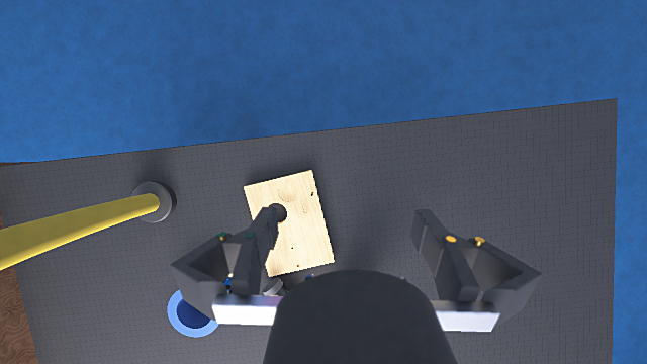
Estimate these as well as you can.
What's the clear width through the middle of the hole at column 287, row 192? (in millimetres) 41 millimeters
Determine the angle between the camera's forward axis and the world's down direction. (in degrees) 6°
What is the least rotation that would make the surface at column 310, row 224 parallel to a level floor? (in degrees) 0°
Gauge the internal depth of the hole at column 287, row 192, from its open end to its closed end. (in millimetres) 4 millimeters
